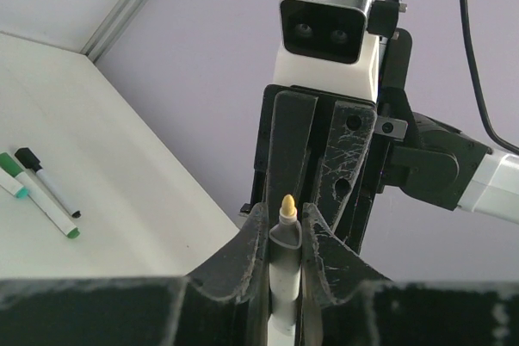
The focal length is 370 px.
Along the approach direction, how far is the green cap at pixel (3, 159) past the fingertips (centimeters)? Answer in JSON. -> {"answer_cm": 18.2}
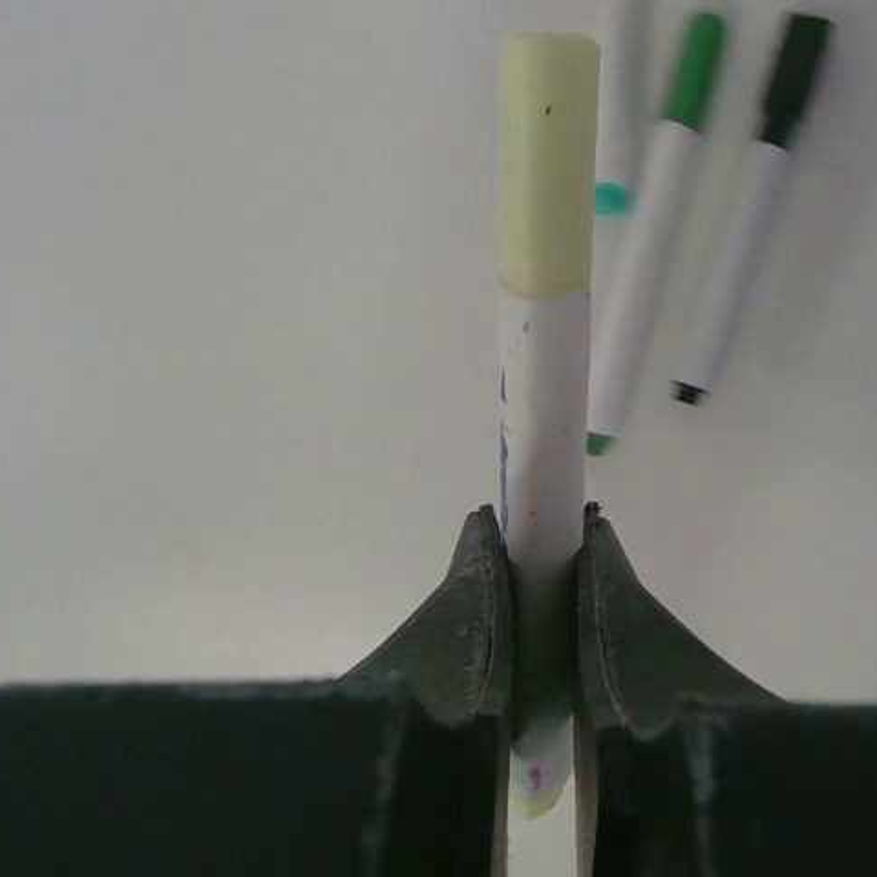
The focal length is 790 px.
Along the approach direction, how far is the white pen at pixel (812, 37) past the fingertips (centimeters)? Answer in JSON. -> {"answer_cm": 12.4}
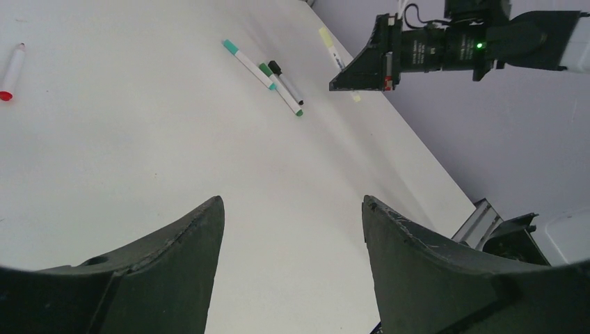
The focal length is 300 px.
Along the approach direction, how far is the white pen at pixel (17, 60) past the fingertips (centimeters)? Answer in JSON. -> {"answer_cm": 21.3}
